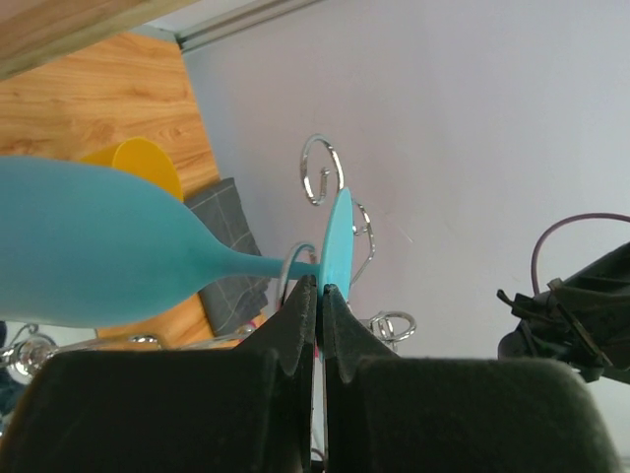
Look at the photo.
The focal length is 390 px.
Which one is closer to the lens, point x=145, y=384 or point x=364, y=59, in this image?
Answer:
Point x=145, y=384.
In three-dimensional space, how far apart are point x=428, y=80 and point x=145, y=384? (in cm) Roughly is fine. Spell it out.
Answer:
Seventy-one centimetres.
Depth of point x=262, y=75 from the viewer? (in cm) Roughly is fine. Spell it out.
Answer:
Seventy-two centimetres.
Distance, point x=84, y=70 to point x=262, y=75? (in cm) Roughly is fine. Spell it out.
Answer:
Thirty-two centimetres.
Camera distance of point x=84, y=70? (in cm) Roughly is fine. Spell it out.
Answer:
Forty-eight centimetres.
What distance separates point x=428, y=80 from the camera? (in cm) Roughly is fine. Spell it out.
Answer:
Sixty-five centimetres.
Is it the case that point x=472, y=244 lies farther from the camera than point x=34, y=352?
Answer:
Yep.
